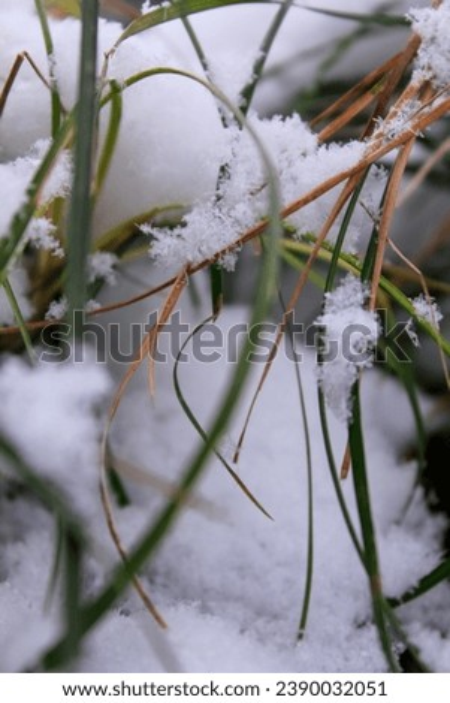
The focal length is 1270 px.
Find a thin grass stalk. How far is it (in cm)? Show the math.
Pixel: (308, 483)
Opposite edges: (278, 295), (302, 636)
Apparent span = √((302 − 278)² + (636 − 295)²) = 342 px
Physical span ≈ 6.9 cm
Depth = focal length × physical span ÷ apparent span = 1270 × 6.9 ÷ 342 = 25.6 cm
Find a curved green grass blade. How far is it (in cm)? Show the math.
Pixel: (217, 424)
Opposite edges: (60, 666), (275, 172)
Apparent span = √((275 − 60)² + (666 − 172)²) = 539 px
Physical span ≈ 8.4 cm
Depth = focal length × physical span ÷ apparent span = 1270 × 8.4 ÷ 539 = 19.8 cm
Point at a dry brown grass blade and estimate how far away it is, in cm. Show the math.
Pixel: (109, 419)
Opposite edges: (148, 611), (184, 269)
Apparent span = √((184 − 148)² + (611 − 269)²) = 344 px
Physical span ≈ 7.0 cm
Depth = focal length × physical span ÷ apparent span = 1270 × 7.0 ÷ 344 = 25.8 cm
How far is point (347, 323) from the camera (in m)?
0.246
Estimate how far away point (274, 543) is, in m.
0.287
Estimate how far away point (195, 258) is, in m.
0.263
